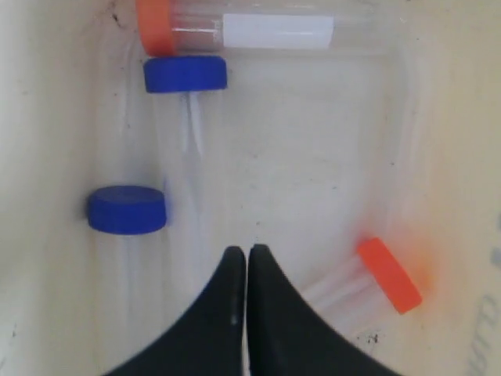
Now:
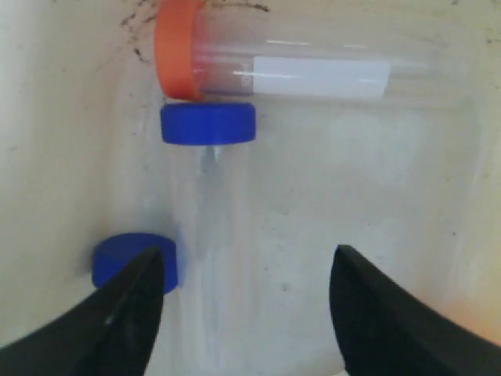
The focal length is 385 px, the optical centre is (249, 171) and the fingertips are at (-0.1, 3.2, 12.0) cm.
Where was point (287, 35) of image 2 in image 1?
out of view
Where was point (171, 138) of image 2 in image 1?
[156, 87]
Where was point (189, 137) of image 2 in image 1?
[172, 85]
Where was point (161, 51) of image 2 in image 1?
[143, 12]
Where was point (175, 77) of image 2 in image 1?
[156, 35]
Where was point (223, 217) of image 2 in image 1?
[203, 161]
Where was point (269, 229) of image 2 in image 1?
[242, 170]
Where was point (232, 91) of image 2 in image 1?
[204, 47]
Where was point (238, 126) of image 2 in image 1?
[212, 75]
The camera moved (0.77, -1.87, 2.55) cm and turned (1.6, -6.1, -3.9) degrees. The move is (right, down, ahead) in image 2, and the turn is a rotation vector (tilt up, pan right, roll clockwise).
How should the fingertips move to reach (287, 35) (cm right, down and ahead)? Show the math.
Match in image 1: out of view, so can't triangulate
Depth: about 14.0 cm
Right of the camera = (x - centre x) * depth / focal length = (287 - 249) * 14.0 / 385 = 1.4 cm
Down from the camera = (y - centre y) * depth / focal length = (35 - 171) * 14.0 / 385 = -4.9 cm
From the fingertips = (right, down, depth) - fingertips = (1.4, -4.9, 14.0) - (-0.1, 3.2, 12.0) = (1.5, -8.1, 2.0) cm
If I closed now, would that point be between the fingertips? no
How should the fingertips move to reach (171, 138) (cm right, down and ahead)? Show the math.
Match in image 1: (156, 87)
Lens distortion: small
Without the rotation = (156, 87) rotated by (-1.6, 6.1, 3.9) degrees = (204, 95)
Shift in y = 95 - 138 = -43 px
Pixels from centre = 95 - 171 = -76 px
Depth = (focal length * move down - pixels from centre * move ahead) / shift = (385 * (-1.87) - (-76) * 2.55) / (-43) = (-719.95 - (-193.8)) / (-43) = -526.15 / (-43) = 12.2 cm
Right of the camera = (x - centre x) * depth / focal length = (171 - 249) * 12.2 / 385 = -2.5 cm
Down from the camera = (y - centre y) * depth / focal length = (138 - 171) * 12.2 / 385 = -1.0 cm
From the fingertips = (right, down, depth) - fingertips = (-2.5, -1.0, 12.2) - (-0.1, 3.2, 12.0) = (-2.4, -4.2, 0.2) cm
If I closed now, would that point be between the fingertips? no
